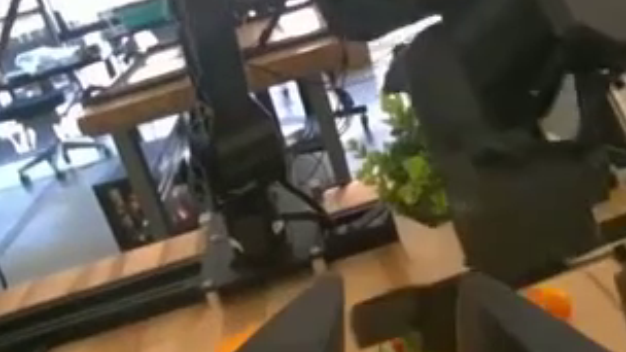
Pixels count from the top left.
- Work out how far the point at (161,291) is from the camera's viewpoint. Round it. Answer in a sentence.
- That's 68 cm.
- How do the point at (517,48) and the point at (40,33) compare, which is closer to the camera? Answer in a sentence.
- I'd say the point at (517,48).
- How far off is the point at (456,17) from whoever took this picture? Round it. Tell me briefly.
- About 29 cm from the camera.
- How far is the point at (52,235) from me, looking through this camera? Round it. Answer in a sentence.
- I'd estimate 343 cm.
